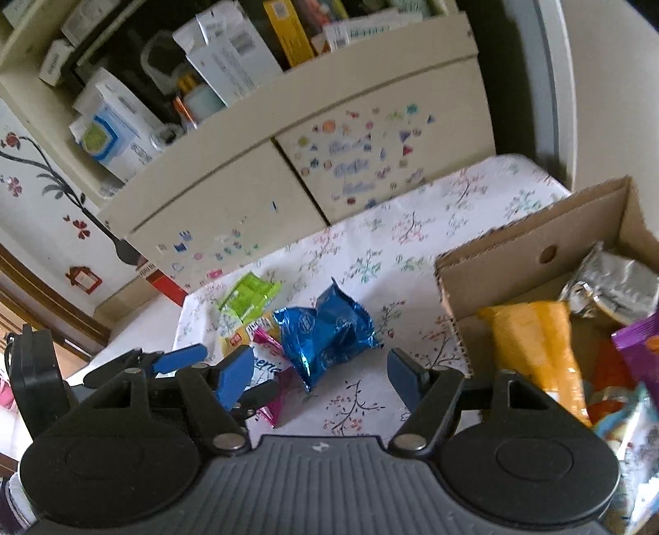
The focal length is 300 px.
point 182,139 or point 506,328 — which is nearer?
point 506,328

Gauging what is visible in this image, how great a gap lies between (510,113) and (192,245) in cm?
52.1

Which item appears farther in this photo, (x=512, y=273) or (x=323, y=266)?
(x=323, y=266)

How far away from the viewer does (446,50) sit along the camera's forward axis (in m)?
0.248

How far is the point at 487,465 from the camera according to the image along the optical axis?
45 mm

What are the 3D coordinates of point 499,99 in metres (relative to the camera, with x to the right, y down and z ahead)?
(0.276, -0.279, 0.348)

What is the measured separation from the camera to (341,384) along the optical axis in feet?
0.865

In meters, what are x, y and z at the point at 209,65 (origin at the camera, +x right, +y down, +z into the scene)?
(-0.114, -0.223, 0.243)

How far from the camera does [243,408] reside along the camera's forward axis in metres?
0.192

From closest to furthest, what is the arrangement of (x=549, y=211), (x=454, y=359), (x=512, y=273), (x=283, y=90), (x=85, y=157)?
(x=549, y=211), (x=512, y=273), (x=454, y=359), (x=283, y=90), (x=85, y=157)

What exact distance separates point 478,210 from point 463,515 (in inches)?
13.16

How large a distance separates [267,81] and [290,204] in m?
0.161

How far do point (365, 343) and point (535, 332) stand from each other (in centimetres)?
14.0

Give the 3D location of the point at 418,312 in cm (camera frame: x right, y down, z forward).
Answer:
(9.0, 2.9, 27.0)

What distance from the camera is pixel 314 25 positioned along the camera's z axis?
27.2 centimetres

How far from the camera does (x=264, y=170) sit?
347mm

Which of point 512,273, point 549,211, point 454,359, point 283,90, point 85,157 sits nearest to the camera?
point 549,211

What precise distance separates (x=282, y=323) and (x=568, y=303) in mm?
244

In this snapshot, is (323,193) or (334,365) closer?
(334,365)

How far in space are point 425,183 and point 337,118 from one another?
0.152m

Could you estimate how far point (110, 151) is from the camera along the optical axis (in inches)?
12.20

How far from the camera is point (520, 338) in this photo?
0.151 metres

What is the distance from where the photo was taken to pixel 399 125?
31.9 cm
